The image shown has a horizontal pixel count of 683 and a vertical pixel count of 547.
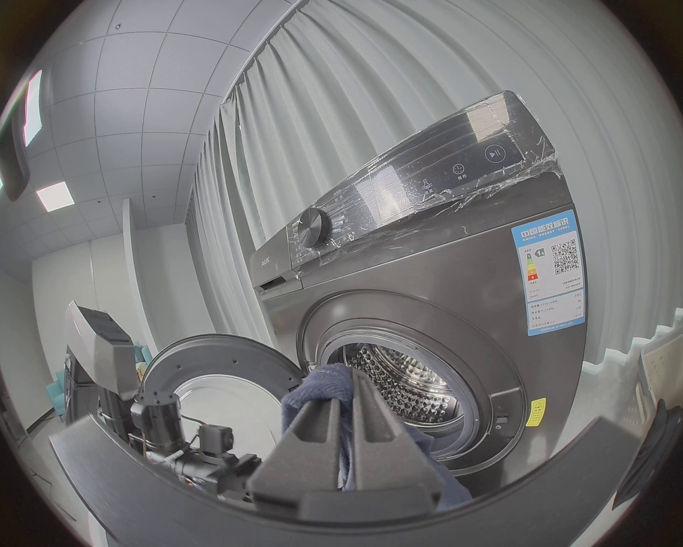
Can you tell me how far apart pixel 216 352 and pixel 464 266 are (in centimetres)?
45.4

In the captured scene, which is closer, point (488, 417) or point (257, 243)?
point (488, 417)

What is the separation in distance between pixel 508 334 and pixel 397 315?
134mm

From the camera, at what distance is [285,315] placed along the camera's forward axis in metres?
0.411

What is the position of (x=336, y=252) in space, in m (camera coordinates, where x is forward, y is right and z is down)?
(0.256, -0.008, -0.028)

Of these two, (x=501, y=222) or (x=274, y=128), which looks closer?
(x=501, y=222)

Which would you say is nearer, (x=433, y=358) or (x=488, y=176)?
(x=488, y=176)

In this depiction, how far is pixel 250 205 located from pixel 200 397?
133.5 cm

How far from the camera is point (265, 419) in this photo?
0.329m

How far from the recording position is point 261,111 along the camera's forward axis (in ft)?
3.543

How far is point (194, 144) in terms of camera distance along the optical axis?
5.628 feet

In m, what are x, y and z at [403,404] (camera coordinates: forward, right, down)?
(0.450, 0.176, 0.380)

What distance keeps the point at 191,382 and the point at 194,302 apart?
13.153 feet

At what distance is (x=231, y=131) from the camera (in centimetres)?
126.8

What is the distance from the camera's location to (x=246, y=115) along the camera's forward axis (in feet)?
3.912

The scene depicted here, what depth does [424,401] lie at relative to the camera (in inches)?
17.99

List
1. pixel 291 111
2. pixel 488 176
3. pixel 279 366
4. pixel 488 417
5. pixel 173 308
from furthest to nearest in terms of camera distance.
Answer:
1. pixel 173 308
2. pixel 291 111
3. pixel 279 366
4. pixel 488 417
5. pixel 488 176

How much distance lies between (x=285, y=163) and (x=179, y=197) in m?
3.204

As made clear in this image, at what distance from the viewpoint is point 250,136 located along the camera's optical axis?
1194mm

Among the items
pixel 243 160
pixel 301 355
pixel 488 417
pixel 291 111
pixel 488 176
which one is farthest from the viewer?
pixel 243 160

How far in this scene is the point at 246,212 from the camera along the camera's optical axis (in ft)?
4.268

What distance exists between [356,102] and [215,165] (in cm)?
150.9

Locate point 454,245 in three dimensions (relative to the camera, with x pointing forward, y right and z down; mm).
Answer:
(165, 111, -27)
